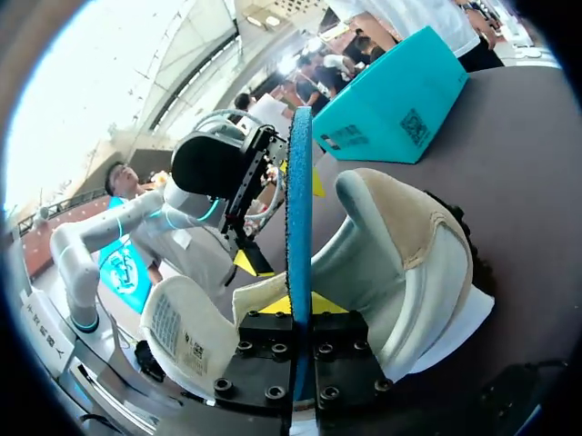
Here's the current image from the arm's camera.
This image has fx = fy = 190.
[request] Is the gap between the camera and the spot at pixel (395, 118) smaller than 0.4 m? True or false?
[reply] True
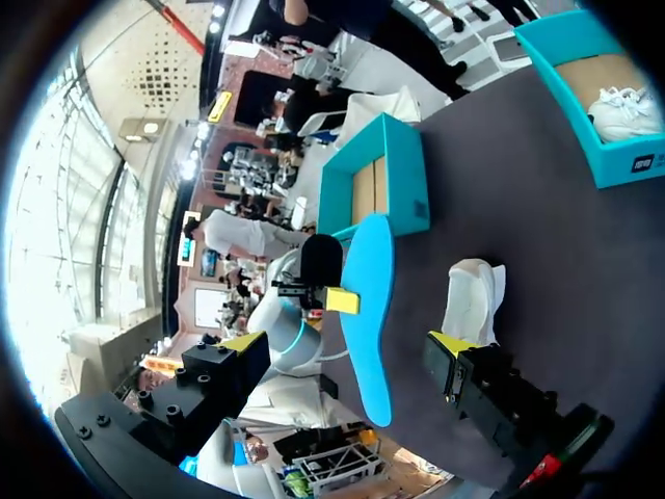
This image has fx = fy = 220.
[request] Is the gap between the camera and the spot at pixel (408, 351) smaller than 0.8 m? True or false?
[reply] True
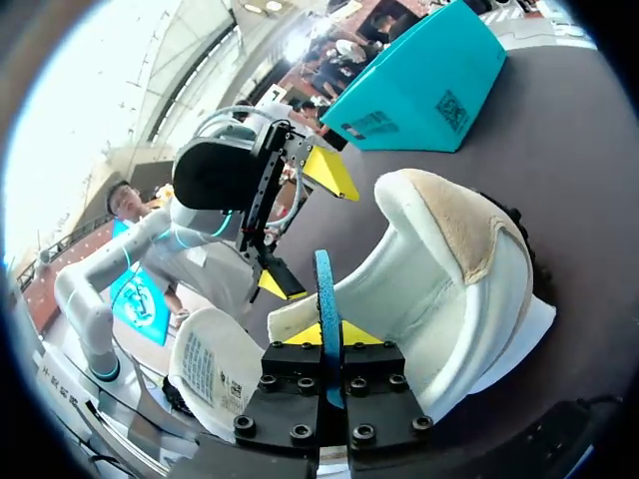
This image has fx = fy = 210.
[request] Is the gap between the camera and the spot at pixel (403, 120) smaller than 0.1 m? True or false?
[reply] False
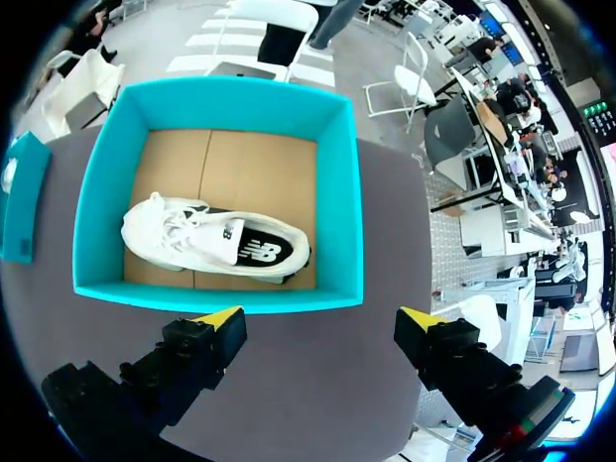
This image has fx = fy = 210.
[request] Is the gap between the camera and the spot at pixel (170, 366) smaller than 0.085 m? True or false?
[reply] True
